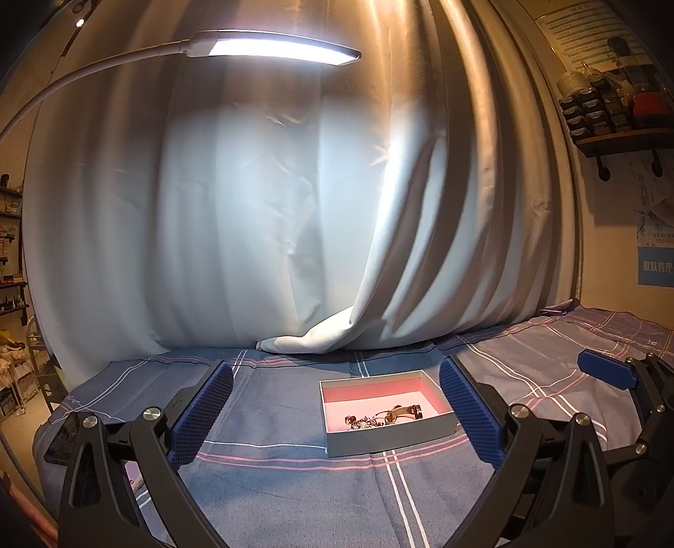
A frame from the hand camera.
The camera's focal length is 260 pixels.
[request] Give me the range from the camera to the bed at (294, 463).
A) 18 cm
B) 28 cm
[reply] B
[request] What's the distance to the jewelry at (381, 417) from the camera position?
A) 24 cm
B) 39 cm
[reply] B
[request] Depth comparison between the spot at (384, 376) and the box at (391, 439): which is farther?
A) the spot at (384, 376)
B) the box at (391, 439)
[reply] A
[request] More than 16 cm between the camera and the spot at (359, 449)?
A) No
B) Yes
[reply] B
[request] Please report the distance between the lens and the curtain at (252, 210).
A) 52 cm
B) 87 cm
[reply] A
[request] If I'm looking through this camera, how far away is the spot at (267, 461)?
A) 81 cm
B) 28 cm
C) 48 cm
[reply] B
